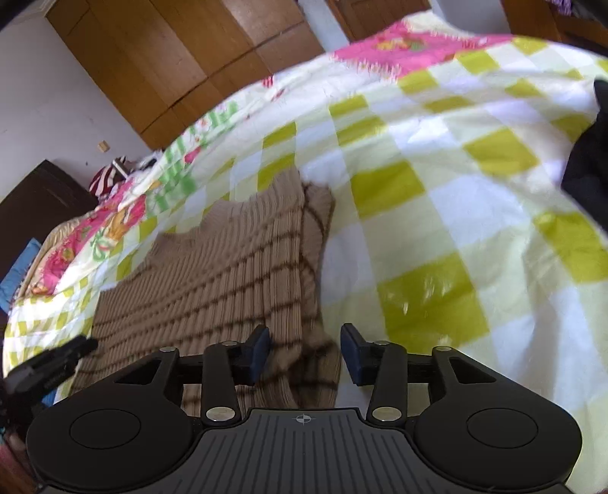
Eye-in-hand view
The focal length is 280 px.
Seen from the camera, point (102, 319) lies at a depth of 34.7 centimeters.
Between point (129, 61) and the folded-in sleeve seen at (317, 243), the distance is 244.3 centimeters.
Straight-line distance, point (387, 288) to point (210, 241): 22.3 centimeters.
From the viewpoint of this photo, the folded-in sleeve seen at (317, 243) is 20.9 centimeters away.
A straight line from point (126, 111) to point (102, 319) would be 231.8 centimeters long.
